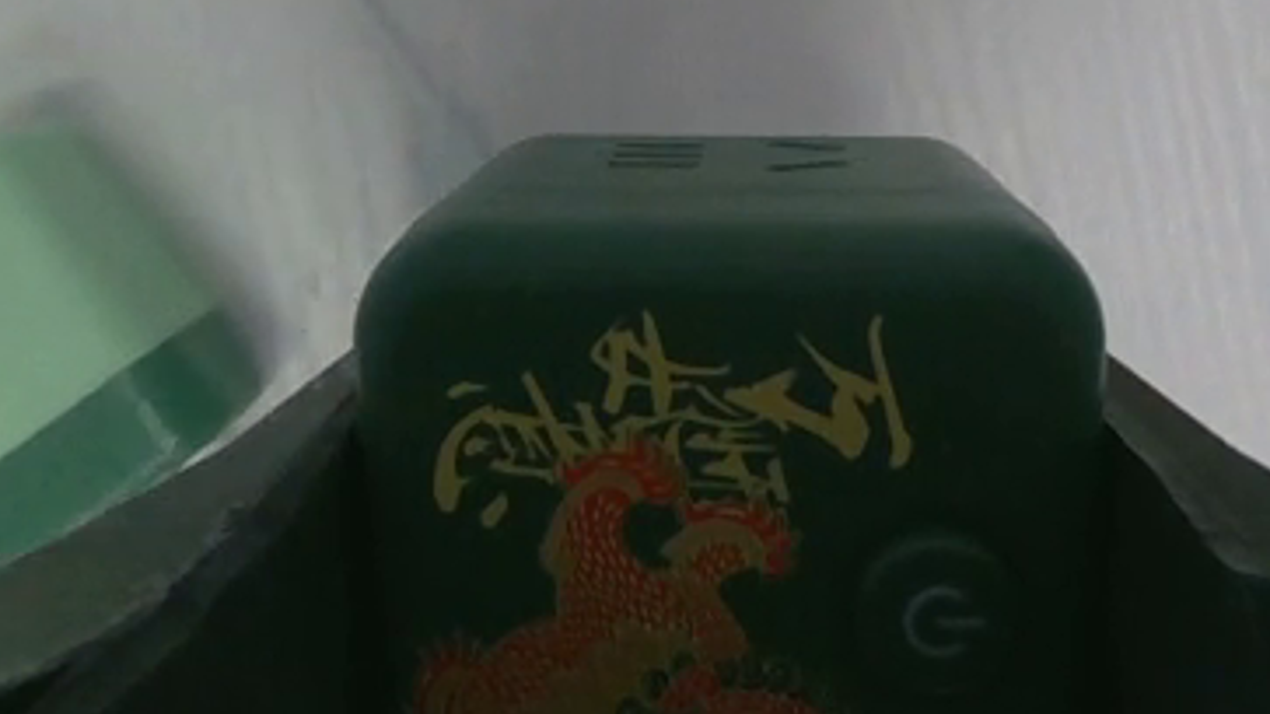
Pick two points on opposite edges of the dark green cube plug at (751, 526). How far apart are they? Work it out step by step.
Physical span ≈ 5.3 cm
Edges: (372, 526), (1096, 526)
Apparent span = 1096 - 372 = 724 px
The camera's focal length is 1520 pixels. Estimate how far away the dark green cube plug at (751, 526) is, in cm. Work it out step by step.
Depth = focal length × physical span / apparent span = 1520 × 5.3 / 724 = 11.1 cm
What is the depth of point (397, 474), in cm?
10.8
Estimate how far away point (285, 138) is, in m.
0.200
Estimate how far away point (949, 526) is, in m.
0.110
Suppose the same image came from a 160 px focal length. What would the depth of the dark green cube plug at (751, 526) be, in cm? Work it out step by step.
Depth = focal length × physical span / apparent span = 160 × 5.3 / 724 = 1.2 cm
